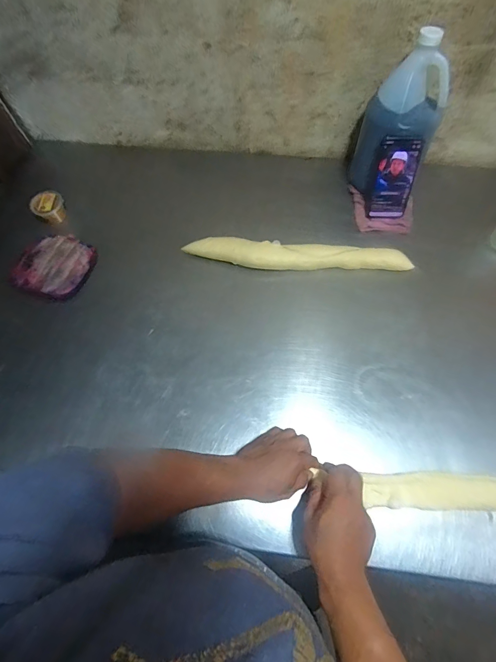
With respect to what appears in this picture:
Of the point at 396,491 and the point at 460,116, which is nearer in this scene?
the point at 396,491

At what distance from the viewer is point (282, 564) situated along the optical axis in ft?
1.930

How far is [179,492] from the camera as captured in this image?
408mm

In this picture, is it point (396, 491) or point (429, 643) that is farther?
point (429, 643)

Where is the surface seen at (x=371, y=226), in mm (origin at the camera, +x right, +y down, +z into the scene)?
(279, -236, 783)

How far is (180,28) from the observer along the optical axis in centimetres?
65.8

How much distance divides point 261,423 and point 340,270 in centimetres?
36.7

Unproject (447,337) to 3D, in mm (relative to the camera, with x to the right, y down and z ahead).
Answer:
(381, 13, 664)

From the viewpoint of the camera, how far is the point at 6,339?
71.4 centimetres

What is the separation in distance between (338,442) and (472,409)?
0.249m

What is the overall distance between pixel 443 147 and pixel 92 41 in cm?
80.8

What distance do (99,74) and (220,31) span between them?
287 mm

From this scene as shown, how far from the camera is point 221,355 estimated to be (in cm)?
67.2

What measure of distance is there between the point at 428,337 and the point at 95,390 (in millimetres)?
642

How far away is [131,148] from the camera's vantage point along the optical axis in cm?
88.8

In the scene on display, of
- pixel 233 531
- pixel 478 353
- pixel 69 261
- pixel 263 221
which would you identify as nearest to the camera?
pixel 233 531

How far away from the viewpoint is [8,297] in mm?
741

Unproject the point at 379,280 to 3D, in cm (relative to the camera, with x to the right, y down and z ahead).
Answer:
(28.2, -10.9, 74.1)

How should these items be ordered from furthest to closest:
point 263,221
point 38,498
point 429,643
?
point 429,643 → point 263,221 → point 38,498

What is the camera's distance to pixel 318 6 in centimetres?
60.8

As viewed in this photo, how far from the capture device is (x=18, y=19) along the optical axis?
677mm

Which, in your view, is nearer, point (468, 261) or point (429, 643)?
point (468, 261)

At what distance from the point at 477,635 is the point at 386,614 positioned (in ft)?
0.877
